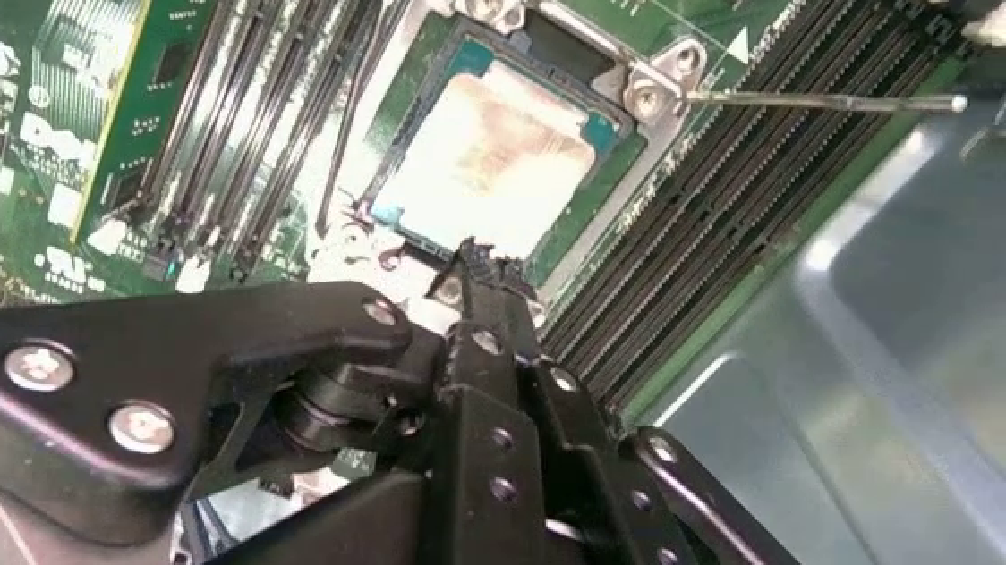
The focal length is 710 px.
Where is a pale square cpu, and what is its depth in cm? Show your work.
Location: (489, 154)
Edges: (445, 246), (542, 87)
Span in pixels = √((542 - 445)² + (246 - 87)²) = 186 px
Physical span ≈ 4.8 cm
Depth = focal length · physical span / span in pixels = 710 · 4.8 / 186 = 18.3 cm
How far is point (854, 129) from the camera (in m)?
0.180
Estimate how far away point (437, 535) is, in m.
0.073
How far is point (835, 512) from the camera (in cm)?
16.1
